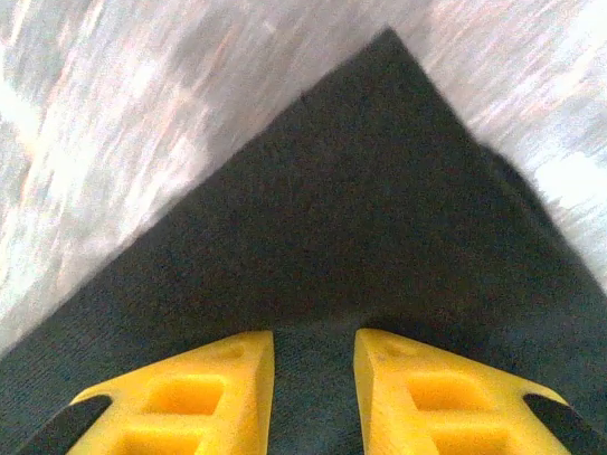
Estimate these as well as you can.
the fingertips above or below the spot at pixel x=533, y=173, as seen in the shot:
Below.
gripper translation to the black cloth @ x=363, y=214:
Right 0.008 meters; up 0.033 meters; back 0.000 meters.
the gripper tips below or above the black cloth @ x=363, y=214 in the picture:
Below.
